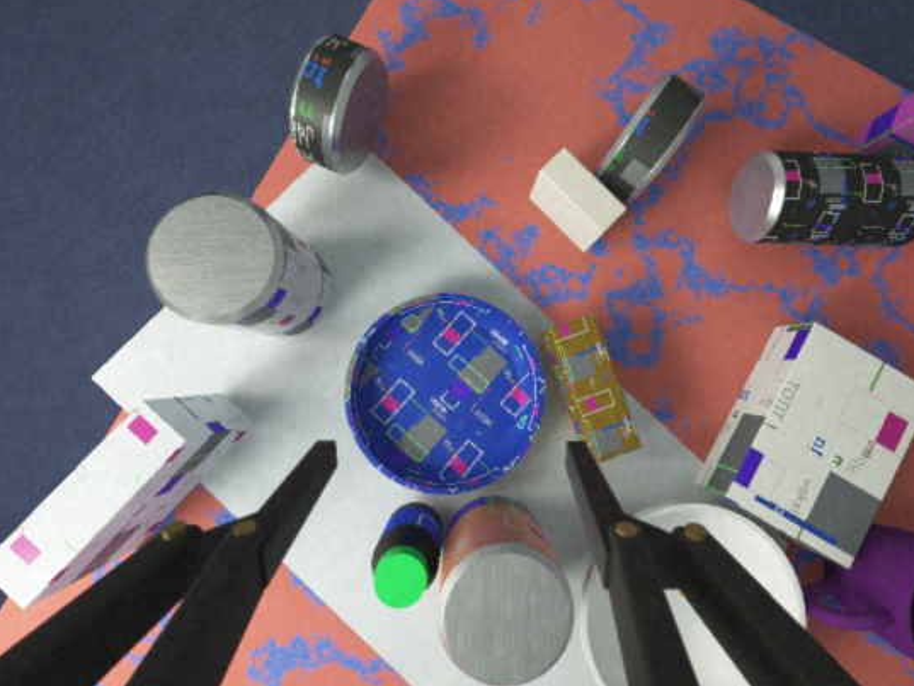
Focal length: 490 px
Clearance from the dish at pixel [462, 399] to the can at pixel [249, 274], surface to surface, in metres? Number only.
0.037
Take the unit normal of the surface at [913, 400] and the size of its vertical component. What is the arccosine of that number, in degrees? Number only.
0
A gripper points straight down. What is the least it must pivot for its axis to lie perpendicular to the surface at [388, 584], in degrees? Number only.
0
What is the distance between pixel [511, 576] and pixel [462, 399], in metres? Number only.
0.138
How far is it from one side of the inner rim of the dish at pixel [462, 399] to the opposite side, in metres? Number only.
0.135
